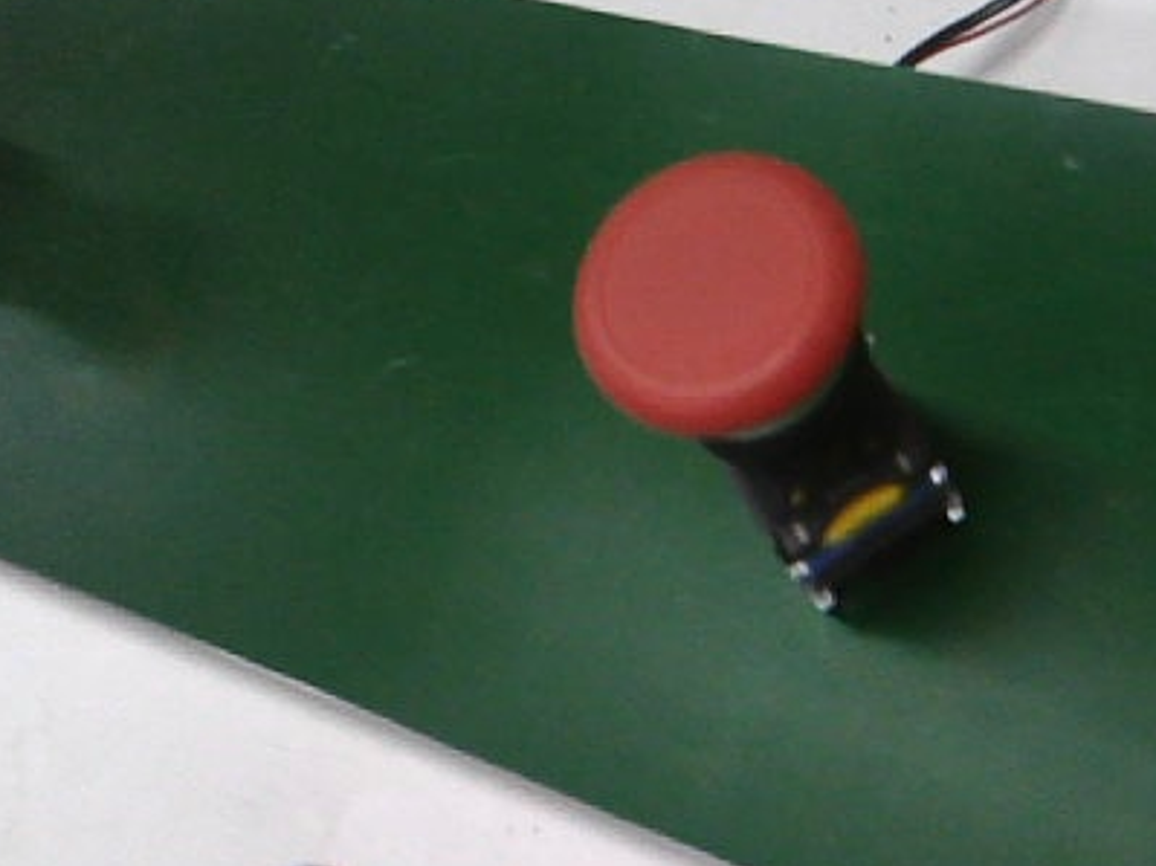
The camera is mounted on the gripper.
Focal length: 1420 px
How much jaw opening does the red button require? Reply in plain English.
Looks like 36 mm.
